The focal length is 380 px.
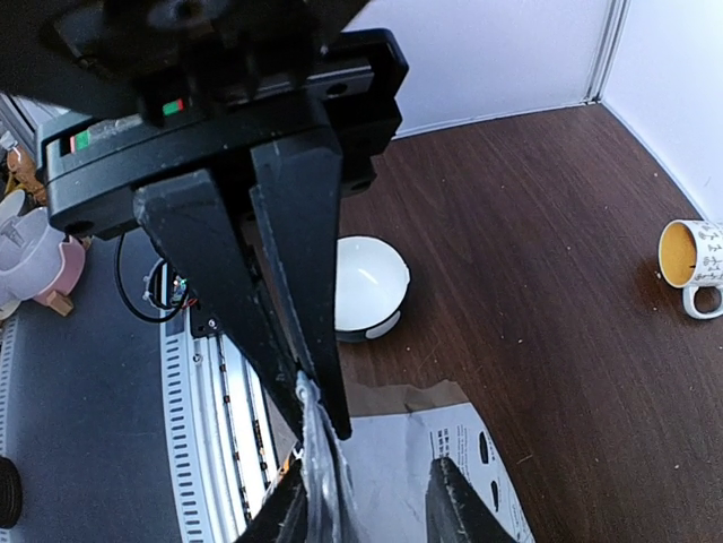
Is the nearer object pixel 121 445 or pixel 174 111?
pixel 174 111

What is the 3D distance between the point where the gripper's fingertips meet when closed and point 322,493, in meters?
0.016

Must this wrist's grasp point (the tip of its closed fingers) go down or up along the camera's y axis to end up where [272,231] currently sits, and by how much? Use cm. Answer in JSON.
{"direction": "up", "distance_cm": 6.3}

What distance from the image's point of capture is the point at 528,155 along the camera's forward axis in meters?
0.551

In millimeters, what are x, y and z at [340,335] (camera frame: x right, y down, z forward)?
(-27, 68, 390)

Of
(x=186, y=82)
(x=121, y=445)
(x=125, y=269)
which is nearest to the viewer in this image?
(x=186, y=82)

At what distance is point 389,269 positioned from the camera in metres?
0.421

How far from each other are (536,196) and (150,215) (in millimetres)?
528

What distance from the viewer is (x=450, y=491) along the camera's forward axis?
7.2cm

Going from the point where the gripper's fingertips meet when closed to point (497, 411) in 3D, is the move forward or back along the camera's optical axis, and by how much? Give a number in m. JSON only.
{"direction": "forward", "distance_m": 0.271}

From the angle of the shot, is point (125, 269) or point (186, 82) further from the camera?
point (125, 269)

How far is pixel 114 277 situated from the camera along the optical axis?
49.6cm

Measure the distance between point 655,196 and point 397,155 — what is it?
431 mm

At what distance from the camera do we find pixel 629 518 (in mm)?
276

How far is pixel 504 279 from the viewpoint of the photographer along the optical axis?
442 mm

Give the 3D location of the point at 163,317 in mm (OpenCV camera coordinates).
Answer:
(-269, 63, 454)

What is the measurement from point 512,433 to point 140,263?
1.780ft

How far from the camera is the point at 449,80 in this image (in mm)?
566

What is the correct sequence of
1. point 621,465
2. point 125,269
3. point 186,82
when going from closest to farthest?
point 186,82 → point 621,465 → point 125,269

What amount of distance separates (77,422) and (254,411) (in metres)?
0.268

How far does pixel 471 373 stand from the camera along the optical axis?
387 mm

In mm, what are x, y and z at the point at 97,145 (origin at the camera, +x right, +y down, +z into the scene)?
(-62, -29, 70)

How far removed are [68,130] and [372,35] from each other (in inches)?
3.21

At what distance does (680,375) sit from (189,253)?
1.693 feet

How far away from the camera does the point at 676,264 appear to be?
15.55 inches

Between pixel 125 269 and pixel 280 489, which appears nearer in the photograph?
pixel 280 489

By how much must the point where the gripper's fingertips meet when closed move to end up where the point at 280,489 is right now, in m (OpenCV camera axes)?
(-0.021, -0.006, -0.018)
